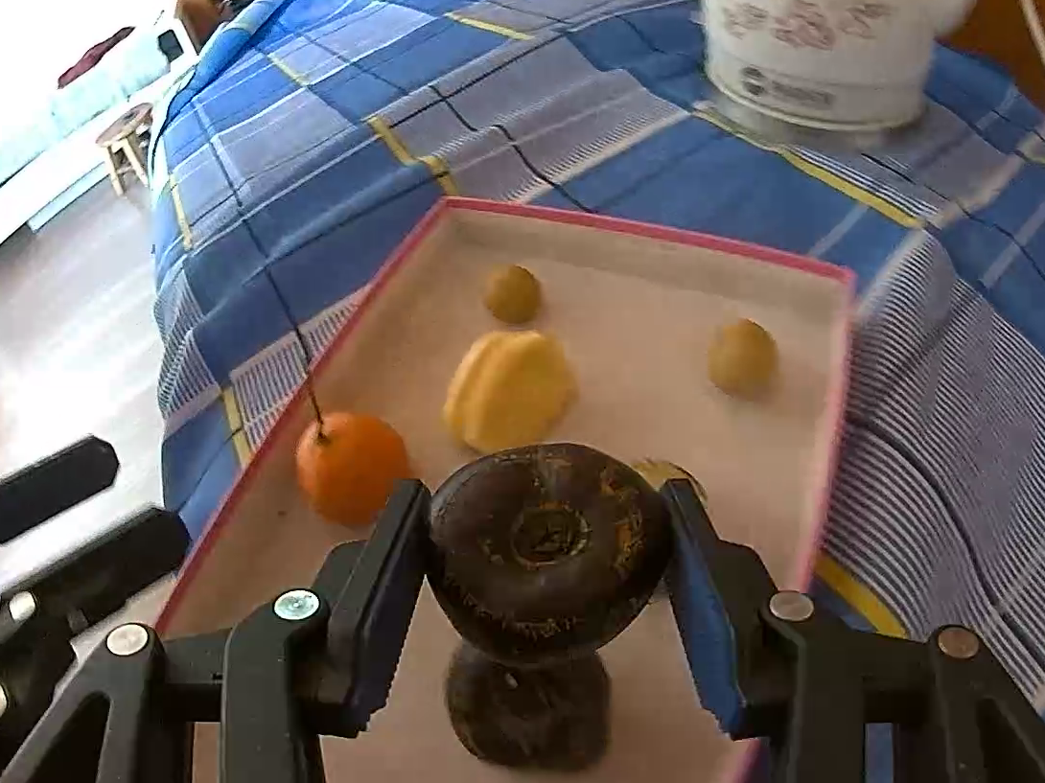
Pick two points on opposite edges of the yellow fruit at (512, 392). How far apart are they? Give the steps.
Physical size ≈ 4.1 cm
Endpoints: (458, 366), (559, 416)
Apparent size = √((559 − 458)² + (416 − 366)²) = 113 px
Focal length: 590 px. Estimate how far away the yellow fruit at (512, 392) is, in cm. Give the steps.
Depth = focal length × physical size ÷ apparent size = 590 × 4.1 ÷ 113 = 21.4 cm
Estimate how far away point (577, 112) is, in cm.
34.9
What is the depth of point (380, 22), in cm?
56.8
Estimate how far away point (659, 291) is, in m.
0.248
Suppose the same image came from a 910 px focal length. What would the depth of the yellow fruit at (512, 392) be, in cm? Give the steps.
Depth = focal length × physical size ÷ apparent size = 910 × 4.1 ÷ 113 = 33.0 cm
